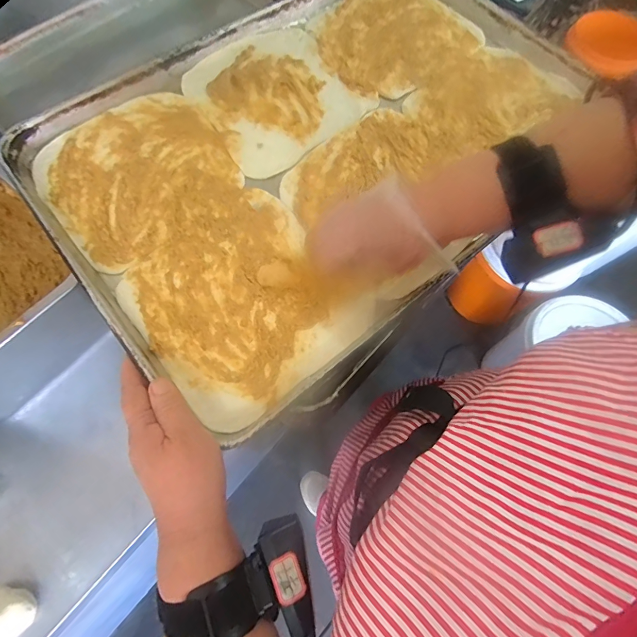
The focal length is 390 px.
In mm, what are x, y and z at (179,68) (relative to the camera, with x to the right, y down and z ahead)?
(-165, -296, 449)

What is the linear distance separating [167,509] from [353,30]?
0.58 metres

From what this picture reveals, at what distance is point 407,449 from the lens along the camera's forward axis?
0.33 meters

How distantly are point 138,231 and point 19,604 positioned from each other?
16.28 inches

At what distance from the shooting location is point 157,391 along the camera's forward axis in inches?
11.68

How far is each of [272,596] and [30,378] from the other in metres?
0.42

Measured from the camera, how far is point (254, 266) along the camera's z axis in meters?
0.37

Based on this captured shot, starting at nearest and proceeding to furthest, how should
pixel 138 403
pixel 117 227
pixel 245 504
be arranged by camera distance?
pixel 138 403 < pixel 117 227 < pixel 245 504

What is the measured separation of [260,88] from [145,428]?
1.284ft

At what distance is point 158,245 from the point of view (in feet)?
1.21

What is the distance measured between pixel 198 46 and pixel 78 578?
65.5cm

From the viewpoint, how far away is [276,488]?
1165 mm

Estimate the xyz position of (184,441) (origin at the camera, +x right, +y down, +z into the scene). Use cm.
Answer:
(-9.4, 8.6, 27.1)

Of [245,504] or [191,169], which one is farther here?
[245,504]

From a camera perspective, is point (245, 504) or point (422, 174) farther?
point (245, 504)

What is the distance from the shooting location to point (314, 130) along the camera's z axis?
43.2 cm

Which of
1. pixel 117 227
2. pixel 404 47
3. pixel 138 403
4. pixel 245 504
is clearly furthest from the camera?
pixel 245 504

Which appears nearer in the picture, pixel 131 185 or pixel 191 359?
pixel 191 359

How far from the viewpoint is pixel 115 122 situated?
1.400ft

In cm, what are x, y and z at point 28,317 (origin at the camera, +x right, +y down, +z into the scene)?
(-29.6, -0.1, 39.2)

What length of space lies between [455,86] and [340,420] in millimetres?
1032

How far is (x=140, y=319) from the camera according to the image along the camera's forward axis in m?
0.35

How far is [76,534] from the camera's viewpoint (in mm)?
469
